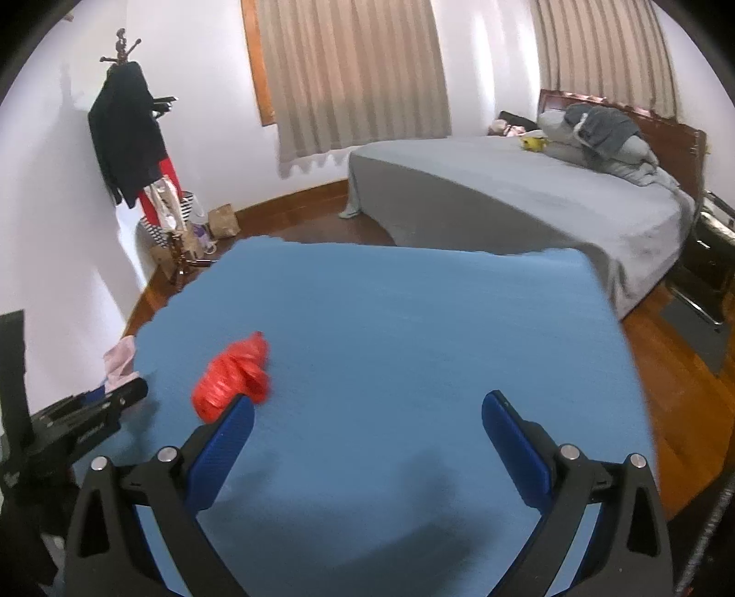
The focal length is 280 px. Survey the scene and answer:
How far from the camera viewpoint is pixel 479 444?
159 mm

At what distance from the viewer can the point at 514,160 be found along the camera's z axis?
3.524ft

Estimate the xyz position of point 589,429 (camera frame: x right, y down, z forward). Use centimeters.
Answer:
(15.9, 8.4, 14.3)

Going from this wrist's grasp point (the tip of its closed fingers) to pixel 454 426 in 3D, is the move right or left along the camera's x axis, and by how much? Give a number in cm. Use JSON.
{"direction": "right", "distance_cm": 5.7}

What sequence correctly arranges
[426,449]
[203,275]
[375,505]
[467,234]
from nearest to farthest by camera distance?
[375,505] < [426,449] < [203,275] < [467,234]

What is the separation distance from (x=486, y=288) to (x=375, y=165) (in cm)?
140.1

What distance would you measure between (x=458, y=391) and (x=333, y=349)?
0.113 meters

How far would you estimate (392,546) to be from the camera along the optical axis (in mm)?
118

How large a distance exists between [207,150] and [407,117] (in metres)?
1.724

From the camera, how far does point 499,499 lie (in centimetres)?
12.8

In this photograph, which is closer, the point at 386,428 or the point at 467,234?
the point at 386,428

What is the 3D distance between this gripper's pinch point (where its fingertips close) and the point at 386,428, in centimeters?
6.8

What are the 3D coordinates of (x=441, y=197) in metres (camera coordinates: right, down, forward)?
(0.273, -0.433, 0.977)

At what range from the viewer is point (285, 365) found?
23.9 centimetres

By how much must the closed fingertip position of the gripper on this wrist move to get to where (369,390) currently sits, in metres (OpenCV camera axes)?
(0.000, 0.022, 0.078)

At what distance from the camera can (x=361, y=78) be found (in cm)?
172.0

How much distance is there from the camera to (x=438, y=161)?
1.054 m

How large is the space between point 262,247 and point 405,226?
102.9 cm

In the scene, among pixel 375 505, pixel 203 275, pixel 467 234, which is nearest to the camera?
pixel 375 505

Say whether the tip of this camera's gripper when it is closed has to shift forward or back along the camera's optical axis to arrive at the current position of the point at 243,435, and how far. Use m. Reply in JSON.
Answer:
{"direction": "back", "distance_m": 0.034}

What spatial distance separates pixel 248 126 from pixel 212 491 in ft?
7.951

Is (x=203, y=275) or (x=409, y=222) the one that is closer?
(x=203, y=275)

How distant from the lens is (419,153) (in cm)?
124.1

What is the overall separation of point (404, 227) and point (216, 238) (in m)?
1.594

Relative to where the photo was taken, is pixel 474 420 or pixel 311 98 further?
pixel 311 98

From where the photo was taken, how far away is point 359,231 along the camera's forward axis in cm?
174.1

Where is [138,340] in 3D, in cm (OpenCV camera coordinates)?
(-33.5, 4.0, 30.9)
